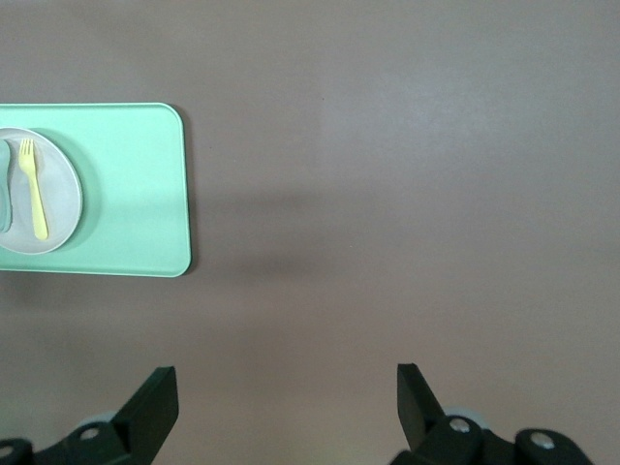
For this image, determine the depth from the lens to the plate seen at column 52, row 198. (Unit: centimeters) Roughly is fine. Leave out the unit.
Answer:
59
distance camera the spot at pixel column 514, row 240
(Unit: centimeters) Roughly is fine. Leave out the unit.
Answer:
54
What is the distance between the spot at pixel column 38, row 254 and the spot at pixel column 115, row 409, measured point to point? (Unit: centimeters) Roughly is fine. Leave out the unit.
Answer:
31
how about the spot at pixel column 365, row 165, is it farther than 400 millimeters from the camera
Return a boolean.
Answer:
true
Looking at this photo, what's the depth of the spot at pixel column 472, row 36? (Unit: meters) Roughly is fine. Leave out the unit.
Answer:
0.49
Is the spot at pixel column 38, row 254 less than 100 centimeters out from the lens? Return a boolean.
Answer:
true
